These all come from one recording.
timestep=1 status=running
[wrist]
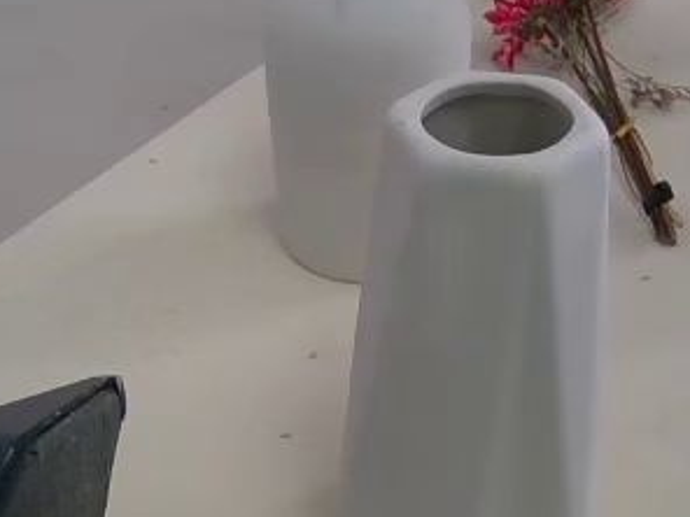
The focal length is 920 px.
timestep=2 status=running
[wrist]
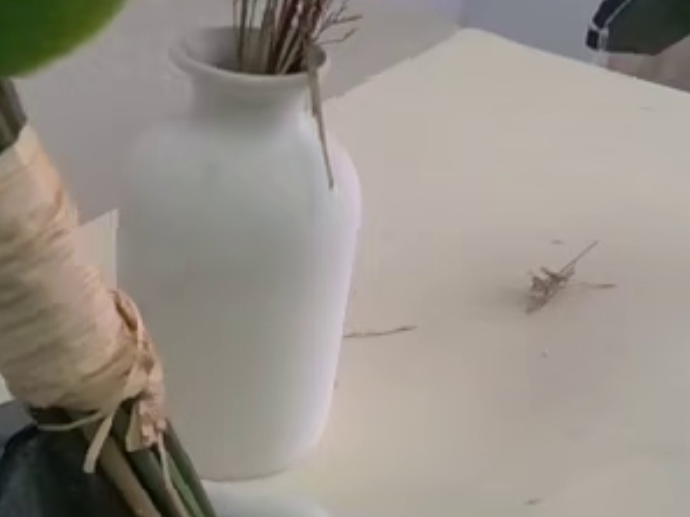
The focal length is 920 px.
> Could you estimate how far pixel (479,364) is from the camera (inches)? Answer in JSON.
{"result_in": 15.0}
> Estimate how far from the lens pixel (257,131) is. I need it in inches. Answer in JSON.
{"result_in": 10.3}
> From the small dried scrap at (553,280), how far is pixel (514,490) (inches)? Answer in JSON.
{"result_in": 5.9}
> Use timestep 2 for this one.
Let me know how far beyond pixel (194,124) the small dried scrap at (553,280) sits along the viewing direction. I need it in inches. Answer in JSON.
{"result_in": 7.0}
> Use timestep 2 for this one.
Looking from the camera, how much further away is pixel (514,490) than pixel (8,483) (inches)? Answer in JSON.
{"result_in": 9.7}
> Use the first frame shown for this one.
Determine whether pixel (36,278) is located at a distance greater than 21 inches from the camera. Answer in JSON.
{"result": false}
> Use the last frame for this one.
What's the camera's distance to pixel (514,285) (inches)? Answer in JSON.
{"result_in": 17.2}
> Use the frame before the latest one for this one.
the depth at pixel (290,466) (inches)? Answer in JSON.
{"result_in": 11.4}
